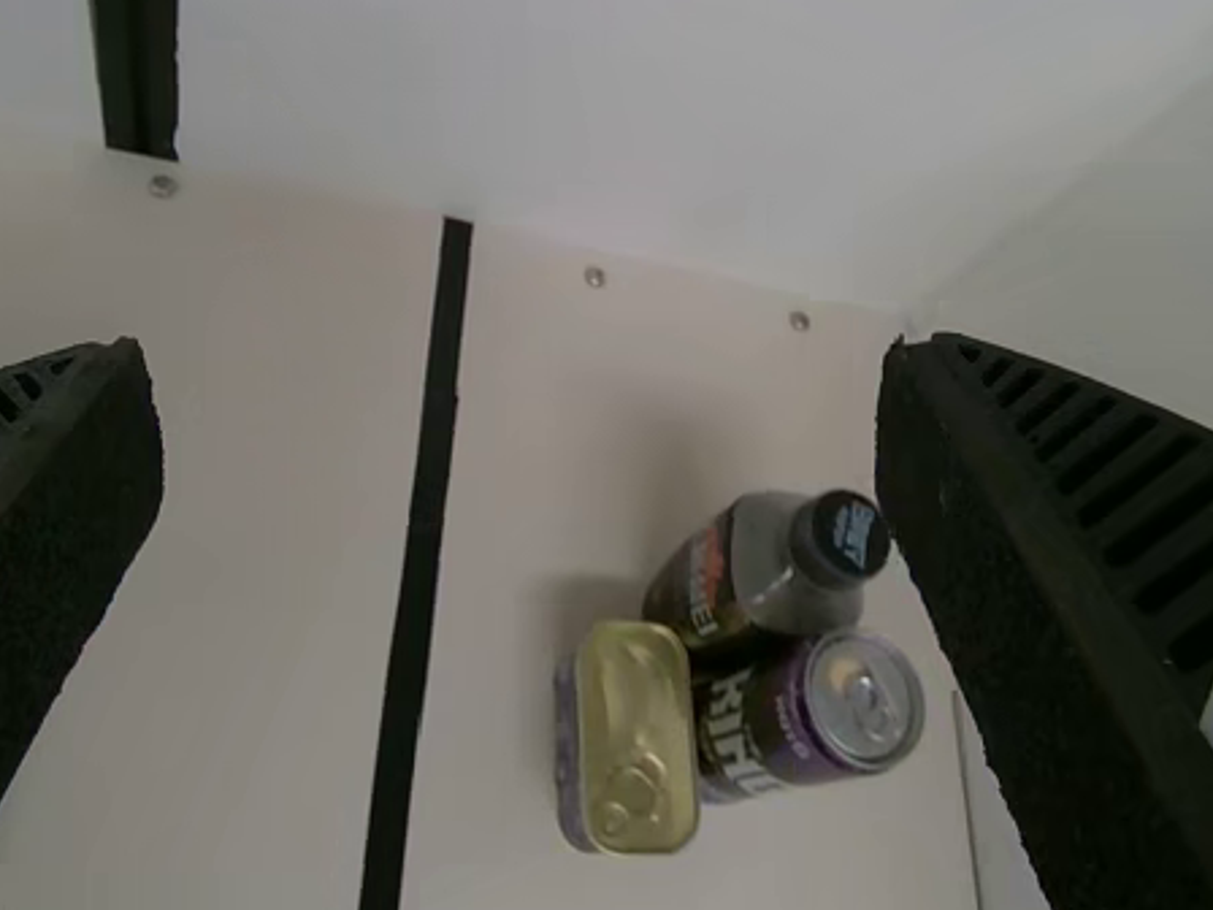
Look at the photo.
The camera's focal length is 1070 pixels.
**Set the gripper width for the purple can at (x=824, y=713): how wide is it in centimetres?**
approx. 5.3 cm

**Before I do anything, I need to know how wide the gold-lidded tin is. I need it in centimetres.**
approx. 6.3 cm

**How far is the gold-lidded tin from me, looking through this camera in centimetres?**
approx. 49.1 cm

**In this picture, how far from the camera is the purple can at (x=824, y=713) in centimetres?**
approx. 41.5 cm

